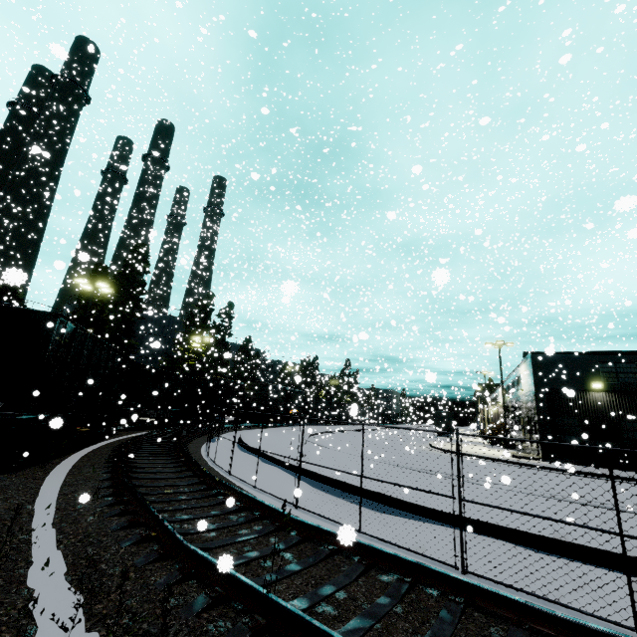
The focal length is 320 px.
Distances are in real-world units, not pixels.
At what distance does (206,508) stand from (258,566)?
9.43 ft

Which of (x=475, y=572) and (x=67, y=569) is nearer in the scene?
(x=67, y=569)

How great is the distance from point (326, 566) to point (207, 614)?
1893mm

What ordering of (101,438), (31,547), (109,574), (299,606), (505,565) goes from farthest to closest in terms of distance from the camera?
1. (101,438)
2. (505,565)
3. (31,547)
4. (109,574)
5. (299,606)

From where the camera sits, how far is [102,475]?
884 centimetres

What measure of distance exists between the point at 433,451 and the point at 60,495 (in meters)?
25.9

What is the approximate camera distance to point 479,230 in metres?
7.32

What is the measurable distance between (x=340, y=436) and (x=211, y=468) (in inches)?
995

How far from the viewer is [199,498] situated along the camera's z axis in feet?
24.4

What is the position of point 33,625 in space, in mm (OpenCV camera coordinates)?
(-2835, 3052, 3166)

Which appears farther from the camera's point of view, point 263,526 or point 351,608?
point 263,526

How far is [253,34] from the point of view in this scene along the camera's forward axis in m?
6.31

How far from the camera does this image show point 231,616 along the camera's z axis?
3.38 meters

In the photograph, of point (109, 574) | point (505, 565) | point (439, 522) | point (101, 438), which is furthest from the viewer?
point (101, 438)

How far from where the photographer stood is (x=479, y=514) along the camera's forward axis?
7852mm

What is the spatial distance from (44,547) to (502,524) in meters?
8.68

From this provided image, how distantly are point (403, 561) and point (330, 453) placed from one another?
13551 millimetres

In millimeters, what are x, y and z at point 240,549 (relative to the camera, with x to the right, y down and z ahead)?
(-1227, 3633, 5000)

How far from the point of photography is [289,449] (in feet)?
58.1

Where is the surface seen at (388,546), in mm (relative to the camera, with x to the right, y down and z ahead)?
(1287, 4188, 5840)

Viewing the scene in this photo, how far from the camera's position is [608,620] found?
13.0 feet

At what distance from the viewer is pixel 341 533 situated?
189 cm

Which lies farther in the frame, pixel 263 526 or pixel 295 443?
pixel 295 443
